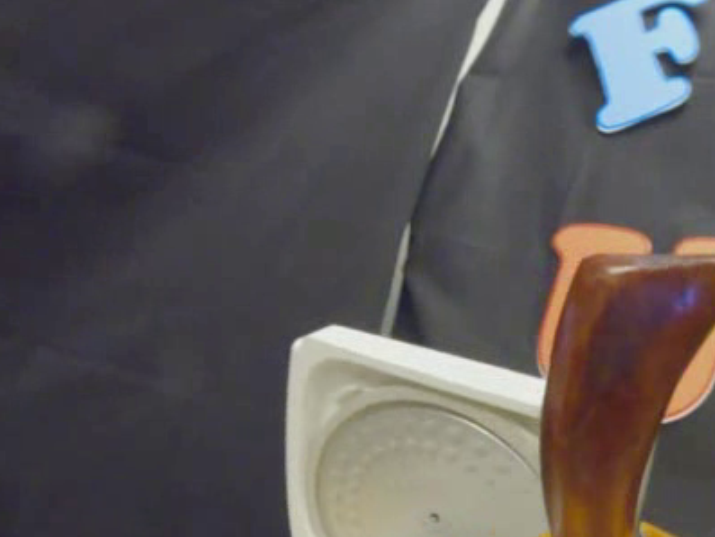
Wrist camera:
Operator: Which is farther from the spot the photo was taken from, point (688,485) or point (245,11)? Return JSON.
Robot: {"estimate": "point (245,11)"}
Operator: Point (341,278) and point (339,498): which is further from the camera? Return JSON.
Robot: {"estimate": "point (341,278)"}
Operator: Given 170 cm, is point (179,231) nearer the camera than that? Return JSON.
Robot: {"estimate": true}
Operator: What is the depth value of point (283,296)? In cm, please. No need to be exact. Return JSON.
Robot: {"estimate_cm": 89}
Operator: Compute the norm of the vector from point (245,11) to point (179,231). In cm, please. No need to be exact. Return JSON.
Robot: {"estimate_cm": 40}
